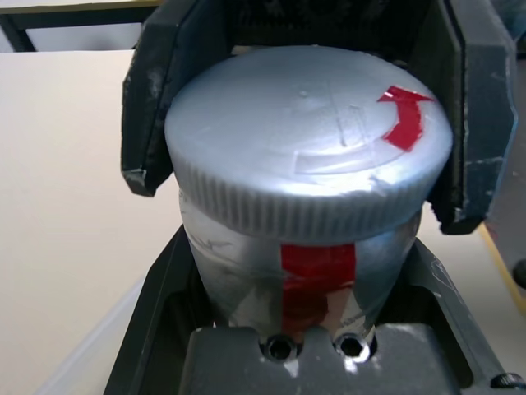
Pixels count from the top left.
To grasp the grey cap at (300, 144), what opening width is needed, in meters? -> Looks like 0.058 m.
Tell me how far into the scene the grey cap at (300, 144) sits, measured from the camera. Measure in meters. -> Roughly 0.063 m.
